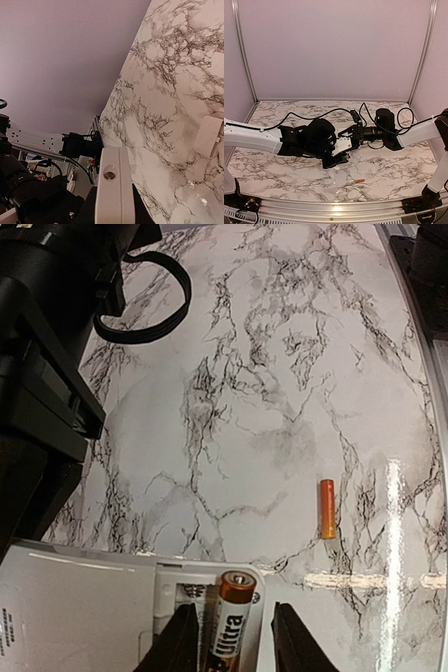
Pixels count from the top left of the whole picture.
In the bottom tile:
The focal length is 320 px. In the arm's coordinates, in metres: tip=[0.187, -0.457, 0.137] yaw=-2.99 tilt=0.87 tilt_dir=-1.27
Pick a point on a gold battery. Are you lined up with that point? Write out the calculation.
Gold battery: at (228, 625)
Going straight down, the gripper lands at: (235, 618)
Error right in the picture ≈ 0.001 m
Error up in the picture ≈ -0.001 m
Picture right, in the arm's axes = (cos(yaw), sin(yaw)) = (cos(-2.99), sin(-2.99)) = (-0.989, -0.151)
Picture up, in the arm's axes = (-sin(yaw), cos(yaw)) = (0.151, -0.989)
Move = error right * picture right + error up * picture up = 0.001 * (-0.989, -0.151) + (-0.001) * (0.151, -0.989) = (-0.001, 0.001) m
New position = tip + move = (0.187, -0.457) + (-0.001, 0.001) = (0.186, -0.456) m
Length of the move = sqrt((-0.001)^2 + 0.001^2) = 0.001 m
Lined up (within 0.02 m)? 0.001 < 0.02, so yes
